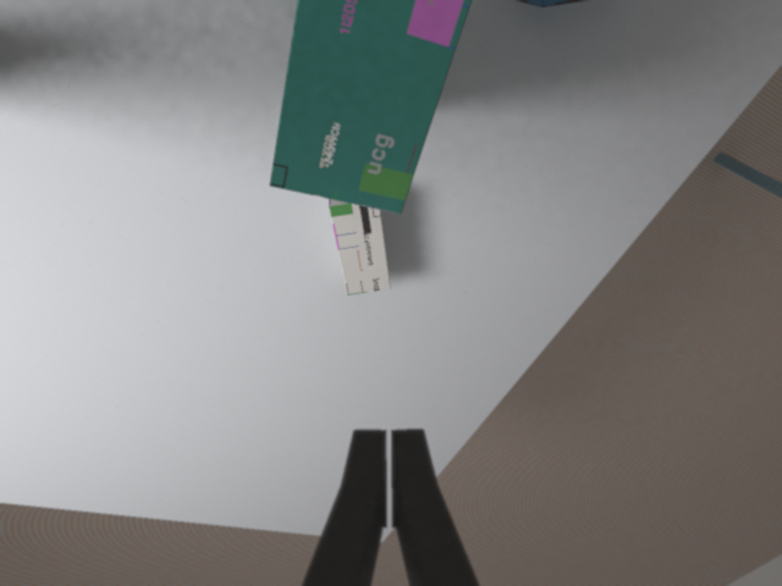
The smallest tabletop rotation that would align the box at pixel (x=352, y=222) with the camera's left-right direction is 84 degrees.
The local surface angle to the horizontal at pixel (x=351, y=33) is 0 degrees.
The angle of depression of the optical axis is 53 degrees.
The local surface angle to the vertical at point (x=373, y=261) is 90 degrees.
